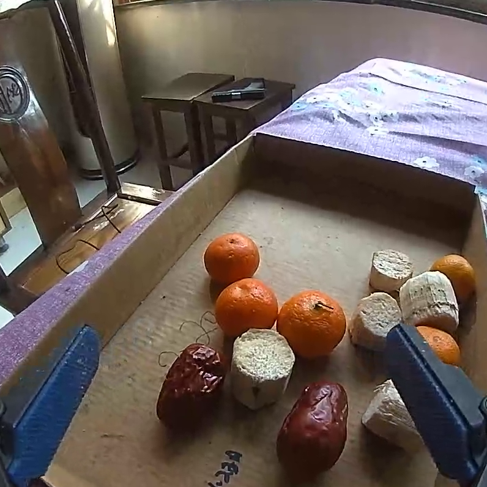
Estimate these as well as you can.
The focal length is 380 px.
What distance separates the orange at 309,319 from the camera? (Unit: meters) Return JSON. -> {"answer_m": 0.178}
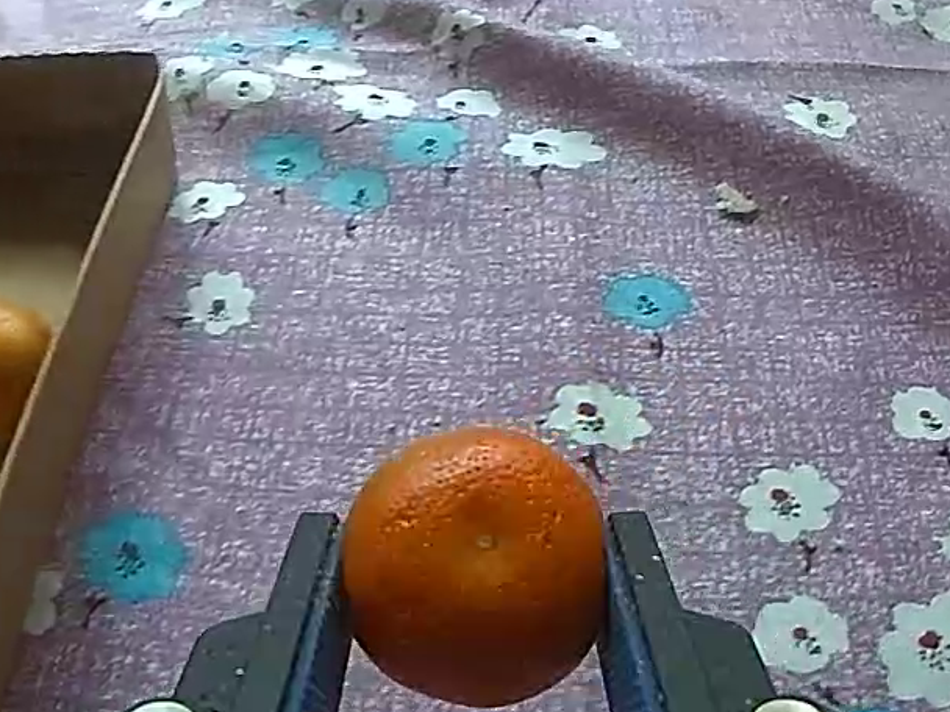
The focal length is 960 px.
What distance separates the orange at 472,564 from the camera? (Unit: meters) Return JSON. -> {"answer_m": 0.104}
